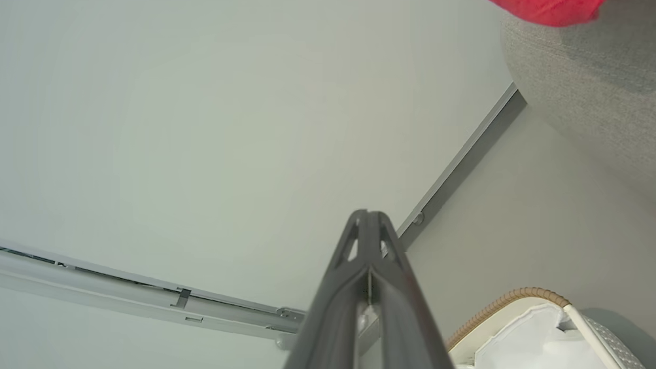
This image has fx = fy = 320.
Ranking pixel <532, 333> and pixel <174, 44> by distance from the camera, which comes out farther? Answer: pixel <174, 44>
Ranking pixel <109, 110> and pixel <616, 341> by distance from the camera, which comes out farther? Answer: pixel <109, 110>
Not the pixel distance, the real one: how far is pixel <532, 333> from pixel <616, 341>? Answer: 3.8 in
